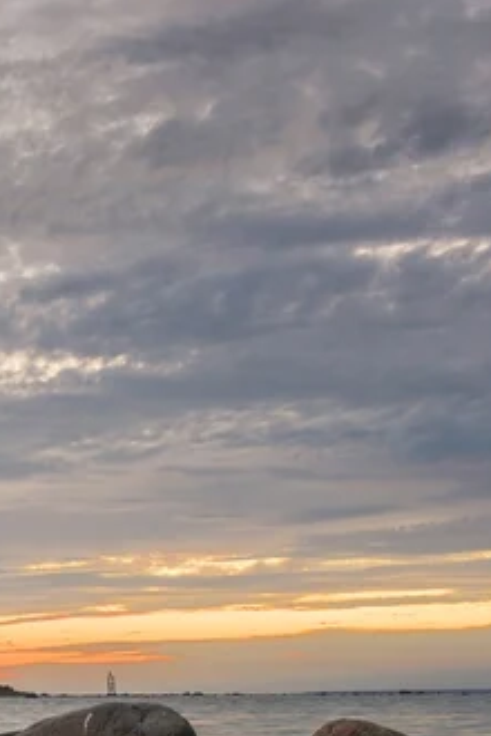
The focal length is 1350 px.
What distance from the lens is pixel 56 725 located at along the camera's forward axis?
478 inches

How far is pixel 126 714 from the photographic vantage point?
1219 cm

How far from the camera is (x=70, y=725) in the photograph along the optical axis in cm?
1212

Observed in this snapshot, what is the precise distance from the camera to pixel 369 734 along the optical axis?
9.50m

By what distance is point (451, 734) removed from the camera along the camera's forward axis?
49.7m

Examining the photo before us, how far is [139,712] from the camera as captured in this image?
40.3 ft
